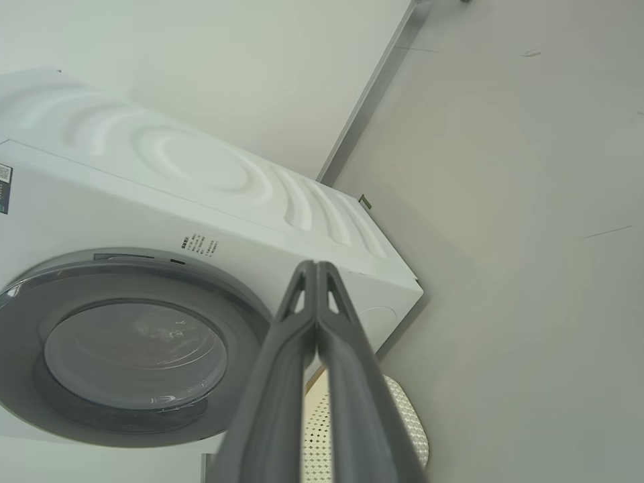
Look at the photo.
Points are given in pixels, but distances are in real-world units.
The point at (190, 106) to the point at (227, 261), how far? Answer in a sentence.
The real-world distance between the point at (190, 106) and the point at (227, 261) is approximately 0.644 m.
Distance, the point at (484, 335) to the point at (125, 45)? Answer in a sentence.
The Euclidean distance from the point at (484, 335) to the point at (125, 45) measures 1.021 m.
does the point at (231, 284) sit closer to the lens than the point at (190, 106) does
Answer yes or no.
yes
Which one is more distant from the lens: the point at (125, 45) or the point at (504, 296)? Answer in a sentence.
Out of the point at (125, 45) and the point at (504, 296), the one further from the camera is the point at (125, 45).
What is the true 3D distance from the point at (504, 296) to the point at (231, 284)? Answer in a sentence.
The real-world distance between the point at (504, 296) and the point at (231, 284) is approximately 0.413 m.
